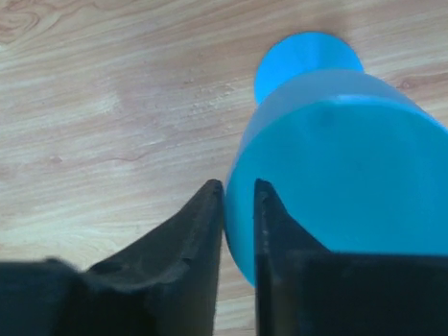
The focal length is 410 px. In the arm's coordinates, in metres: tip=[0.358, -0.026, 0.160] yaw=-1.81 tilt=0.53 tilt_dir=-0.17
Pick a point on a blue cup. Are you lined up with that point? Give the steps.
Blue cup: pixel (382, 187)
Going straight down, the gripper lands at: (252, 94)
Error right in the picture ≈ 0.057 m
Error up in the picture ≈ -0.005 m
Picture right, in the arm's axes = (cos(yaw), sin(yaw)) = (cos(-1.81), sin(-1.81)) = (-0.237, -0.972)
Picture up, in the arm's axes = (-sin(yaw), cos(yaw)) = (0.972, -0.237)
Move = error right × picture right + error up × picture up = 0.057 × (-0.237, -0.972) + (-0.005) × (0.972, -0.237) = (-0.018, -0.054) m
Target = tip + move = (0.358, -0.026) + (-0.018, -0.054) = (0.340, -0.080) m
Distance to move = √((-0.018)² + (-0.054)²) = 0.057 m
Lined up (within 0.02 m)? 0.057 ≥ 0.02, so no
